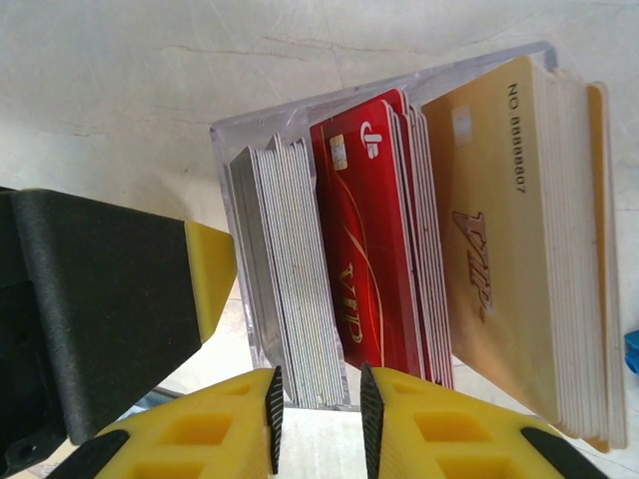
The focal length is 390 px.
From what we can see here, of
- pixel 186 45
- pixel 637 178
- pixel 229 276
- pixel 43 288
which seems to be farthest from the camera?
pixel 186 45

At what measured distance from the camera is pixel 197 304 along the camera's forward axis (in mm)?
108

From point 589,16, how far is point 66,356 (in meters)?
0.202

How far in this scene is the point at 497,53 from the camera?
0.153 meters

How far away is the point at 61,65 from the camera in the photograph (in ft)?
0.612

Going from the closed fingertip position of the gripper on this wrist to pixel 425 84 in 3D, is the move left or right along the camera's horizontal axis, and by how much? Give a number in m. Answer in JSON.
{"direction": "right", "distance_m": 0.044}

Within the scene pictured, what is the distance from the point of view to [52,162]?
0.195 metres

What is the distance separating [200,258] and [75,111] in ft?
0.445

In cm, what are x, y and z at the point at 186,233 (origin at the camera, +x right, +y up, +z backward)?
(-3.4, 0.2, -10.4)

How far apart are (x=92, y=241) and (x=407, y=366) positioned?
8.5cm

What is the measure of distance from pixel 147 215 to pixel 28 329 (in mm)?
36

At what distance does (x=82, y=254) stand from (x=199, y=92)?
0.375 feet

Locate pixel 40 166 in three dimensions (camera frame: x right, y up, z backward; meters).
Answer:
(-0.139, 0.038, -0.197)

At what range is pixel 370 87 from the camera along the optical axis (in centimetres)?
16.3

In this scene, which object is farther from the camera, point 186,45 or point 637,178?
point 186,45

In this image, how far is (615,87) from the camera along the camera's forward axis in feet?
0.487

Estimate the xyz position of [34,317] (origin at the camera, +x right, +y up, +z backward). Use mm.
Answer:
(-63, -17, -87)

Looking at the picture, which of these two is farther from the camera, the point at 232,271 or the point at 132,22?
the point at 132,22

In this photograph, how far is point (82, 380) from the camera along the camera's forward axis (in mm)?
88

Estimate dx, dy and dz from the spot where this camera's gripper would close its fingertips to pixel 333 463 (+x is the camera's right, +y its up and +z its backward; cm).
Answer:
(0.8, -7.6, -10.1)

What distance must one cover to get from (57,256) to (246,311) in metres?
0.107

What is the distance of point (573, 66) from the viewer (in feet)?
0.491

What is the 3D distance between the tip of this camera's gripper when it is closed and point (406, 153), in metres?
0.061

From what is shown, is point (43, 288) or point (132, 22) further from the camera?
point (132, 22)

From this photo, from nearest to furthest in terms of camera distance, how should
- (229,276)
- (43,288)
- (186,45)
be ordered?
(43,288)
(229,276)
(186,45)

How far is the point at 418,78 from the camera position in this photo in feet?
0.524

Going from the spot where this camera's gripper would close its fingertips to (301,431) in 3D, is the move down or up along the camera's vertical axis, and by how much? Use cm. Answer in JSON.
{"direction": "down", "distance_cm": 6.0}
